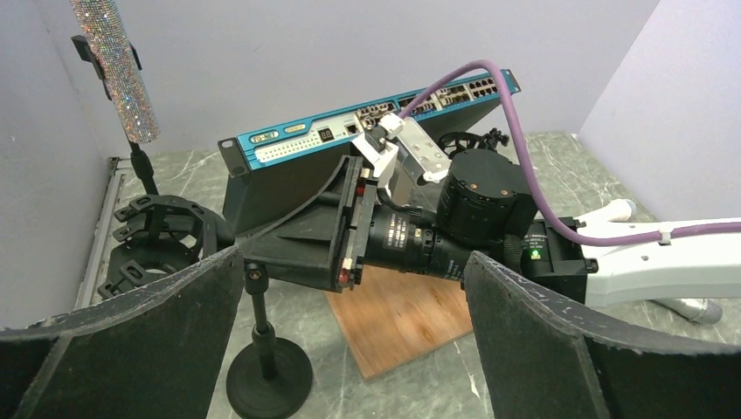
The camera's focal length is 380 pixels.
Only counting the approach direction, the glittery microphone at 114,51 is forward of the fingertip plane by three hundred ten millimetres.
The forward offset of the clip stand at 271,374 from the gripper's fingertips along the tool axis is fifty-eight millimetres.
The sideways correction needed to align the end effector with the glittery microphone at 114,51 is two hundred seventy-five millimetres left.
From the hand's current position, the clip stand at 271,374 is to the left.
